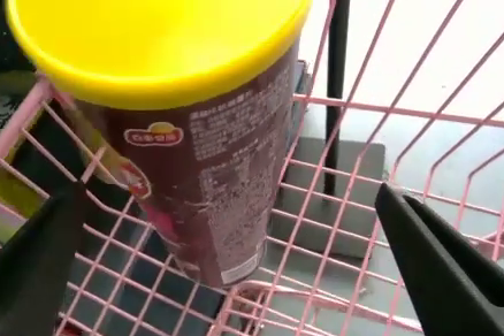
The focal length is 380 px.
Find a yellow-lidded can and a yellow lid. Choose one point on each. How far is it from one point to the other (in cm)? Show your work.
Yellow-lidded can: pixel (173, 68), depth ~ 7.4 cm
Yellow lid: pixel (135, 53), depth ~ 7.6 cm
Difference in the image plane ~ 0.8 cm
Depth difference = 7.6 - 7.4 = 0.2 cm
Distance = sqrt(difference in the image plane**2 + depth difference**2) = sqrt(0.8**2 + 0.2**2) = 0.8 cm
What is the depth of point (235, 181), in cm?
12.2
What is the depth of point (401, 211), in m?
0.10
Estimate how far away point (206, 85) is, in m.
0.08
